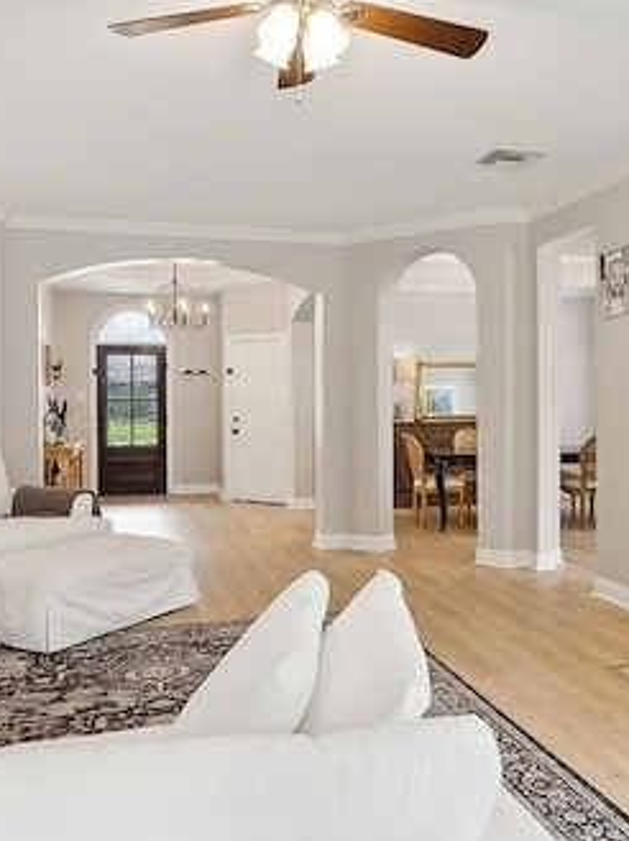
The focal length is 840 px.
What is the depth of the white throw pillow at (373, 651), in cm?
157.7
